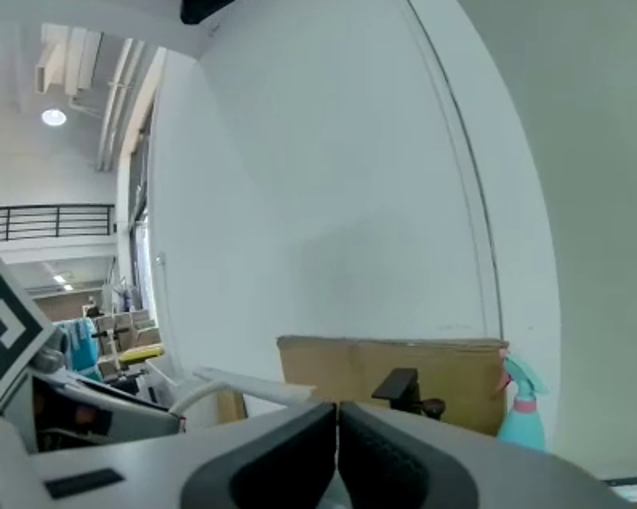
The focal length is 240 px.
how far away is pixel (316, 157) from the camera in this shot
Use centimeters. About 62.3 cm
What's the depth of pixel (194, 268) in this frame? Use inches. About 46.8 in
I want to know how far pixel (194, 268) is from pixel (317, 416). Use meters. About 1.273 m
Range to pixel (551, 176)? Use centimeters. About 28.4 cm
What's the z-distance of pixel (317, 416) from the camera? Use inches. About 3.4 in
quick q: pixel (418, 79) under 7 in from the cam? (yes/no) No
